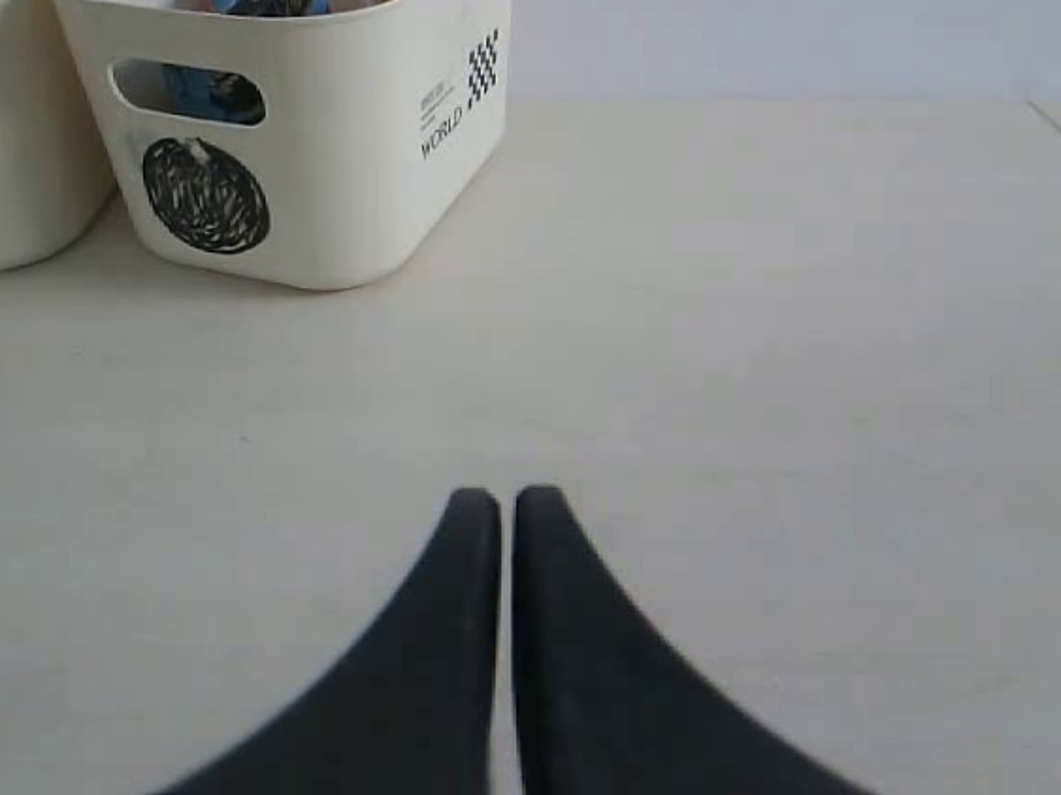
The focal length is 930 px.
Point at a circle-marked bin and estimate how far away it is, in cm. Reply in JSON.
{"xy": [323, 196], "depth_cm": 42.9}
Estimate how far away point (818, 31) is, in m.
0.633
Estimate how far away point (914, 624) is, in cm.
31.1
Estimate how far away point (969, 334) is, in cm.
43.9
